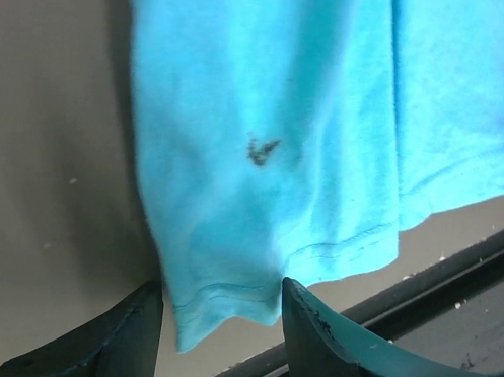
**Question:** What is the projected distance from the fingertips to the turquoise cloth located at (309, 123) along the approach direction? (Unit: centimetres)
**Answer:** 3.2

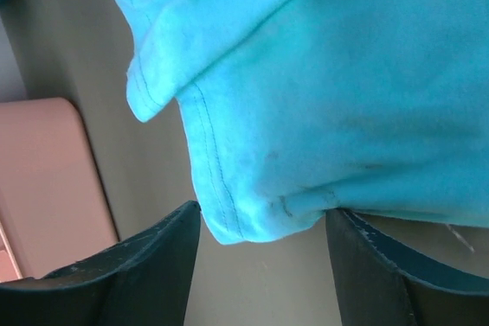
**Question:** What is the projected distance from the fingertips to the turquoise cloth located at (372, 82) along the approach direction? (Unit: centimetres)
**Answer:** 1.5

